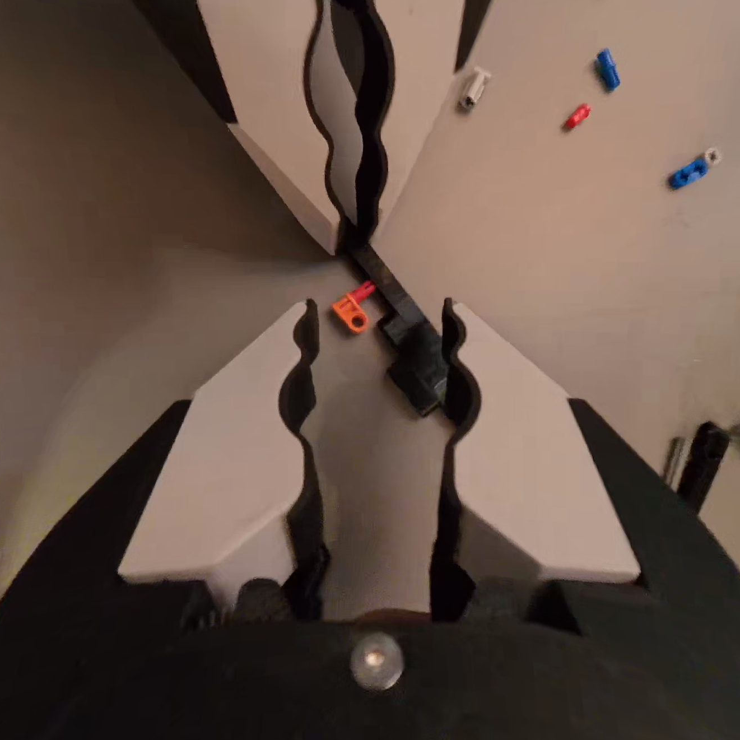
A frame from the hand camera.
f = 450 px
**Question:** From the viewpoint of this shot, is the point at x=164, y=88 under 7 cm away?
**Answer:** Nope

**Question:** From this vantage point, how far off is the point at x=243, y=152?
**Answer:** 17.1 cm

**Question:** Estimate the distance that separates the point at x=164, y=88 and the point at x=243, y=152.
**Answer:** 3.8 cm

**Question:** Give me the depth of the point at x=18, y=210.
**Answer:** 16.3 cm

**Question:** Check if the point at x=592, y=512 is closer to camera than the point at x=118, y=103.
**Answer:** Yep

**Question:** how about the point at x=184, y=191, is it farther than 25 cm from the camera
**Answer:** Nope

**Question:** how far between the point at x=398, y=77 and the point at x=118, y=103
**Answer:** 11.7 cm

